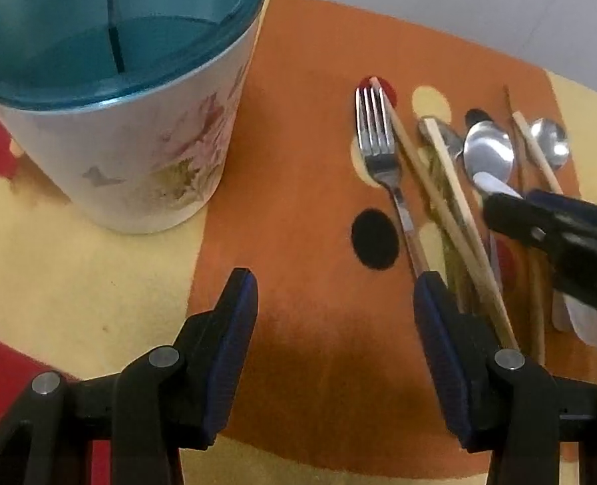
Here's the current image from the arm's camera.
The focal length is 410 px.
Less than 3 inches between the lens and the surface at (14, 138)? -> No.
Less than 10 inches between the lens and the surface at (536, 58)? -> No.
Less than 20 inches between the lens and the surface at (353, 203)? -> Yes.
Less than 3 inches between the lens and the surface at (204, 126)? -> No.
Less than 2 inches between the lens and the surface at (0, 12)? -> No.
